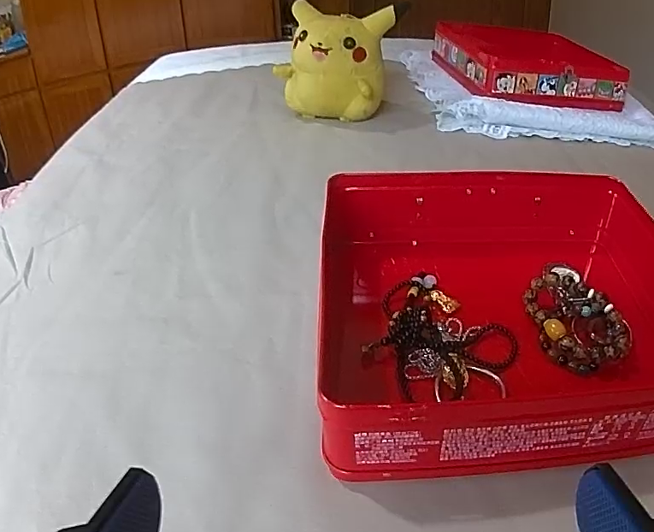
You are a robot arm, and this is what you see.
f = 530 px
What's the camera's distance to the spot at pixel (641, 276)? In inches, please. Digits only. 13.9
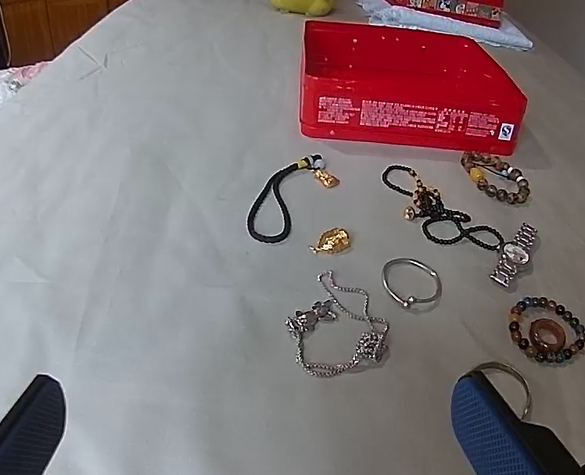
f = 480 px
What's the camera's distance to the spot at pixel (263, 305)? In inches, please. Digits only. 12.5
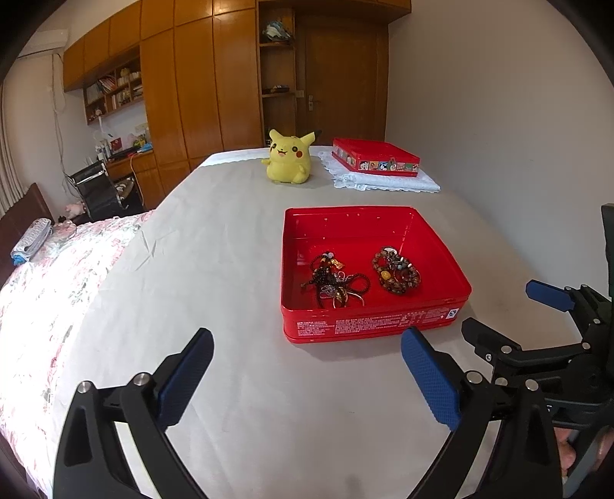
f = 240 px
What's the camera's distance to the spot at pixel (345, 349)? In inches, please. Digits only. 10.6
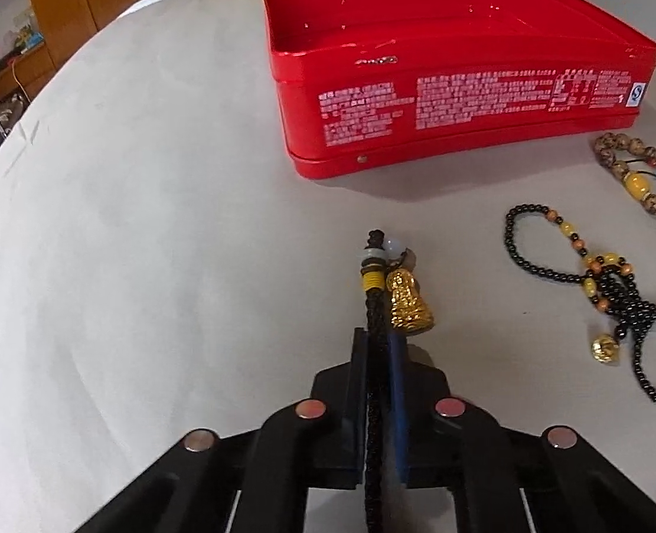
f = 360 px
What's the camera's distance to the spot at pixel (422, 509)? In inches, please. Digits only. 3.6
